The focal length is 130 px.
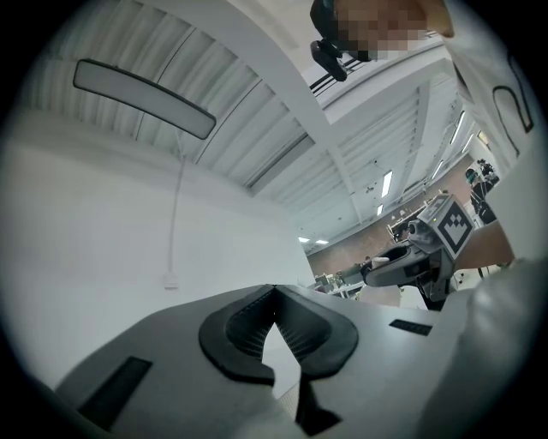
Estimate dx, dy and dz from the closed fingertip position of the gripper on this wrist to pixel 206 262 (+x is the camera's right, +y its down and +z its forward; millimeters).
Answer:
(-547, 289, 807)

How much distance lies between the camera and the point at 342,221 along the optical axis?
183.25 inches

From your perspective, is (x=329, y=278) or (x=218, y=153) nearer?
(x=218, y=153)

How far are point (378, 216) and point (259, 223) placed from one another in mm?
5382

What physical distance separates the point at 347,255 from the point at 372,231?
4.874ft

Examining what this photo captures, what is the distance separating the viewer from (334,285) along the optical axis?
361.8cm

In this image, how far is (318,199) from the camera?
9.617 feet

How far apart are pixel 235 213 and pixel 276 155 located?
3.113 ft

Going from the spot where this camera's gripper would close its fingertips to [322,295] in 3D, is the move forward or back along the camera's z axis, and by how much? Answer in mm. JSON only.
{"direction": "back", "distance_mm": 26}

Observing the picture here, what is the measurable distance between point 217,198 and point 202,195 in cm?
17.8

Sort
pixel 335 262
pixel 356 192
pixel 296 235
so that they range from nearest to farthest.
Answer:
1. pixel 296 235
2. pixel 356 192
3. pixel 335 262

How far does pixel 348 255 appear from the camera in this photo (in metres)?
4.885

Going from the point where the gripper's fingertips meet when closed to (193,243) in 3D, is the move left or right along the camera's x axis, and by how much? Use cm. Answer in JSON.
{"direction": "left", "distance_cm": 65.9}

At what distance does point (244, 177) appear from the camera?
1.831 meters

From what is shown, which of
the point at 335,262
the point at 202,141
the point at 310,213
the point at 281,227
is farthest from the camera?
the point at 335,262

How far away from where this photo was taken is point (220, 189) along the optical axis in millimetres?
1488

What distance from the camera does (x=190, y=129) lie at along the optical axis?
74.2 cm

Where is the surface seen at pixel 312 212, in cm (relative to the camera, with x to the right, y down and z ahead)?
(100.4, -18.9, 338.5)

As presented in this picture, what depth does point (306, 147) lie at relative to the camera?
1.492m

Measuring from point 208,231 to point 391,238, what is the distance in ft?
20.345

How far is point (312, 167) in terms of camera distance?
2.038 metres

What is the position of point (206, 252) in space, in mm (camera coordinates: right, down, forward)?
(-559, 271, 964)

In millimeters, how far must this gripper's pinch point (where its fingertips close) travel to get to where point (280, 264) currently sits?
1606

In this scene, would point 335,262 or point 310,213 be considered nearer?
point 310,213

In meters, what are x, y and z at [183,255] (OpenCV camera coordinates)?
(-0.665, 0.266, 0.804)

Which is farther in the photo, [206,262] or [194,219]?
[194,219]

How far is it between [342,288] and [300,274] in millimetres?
2336
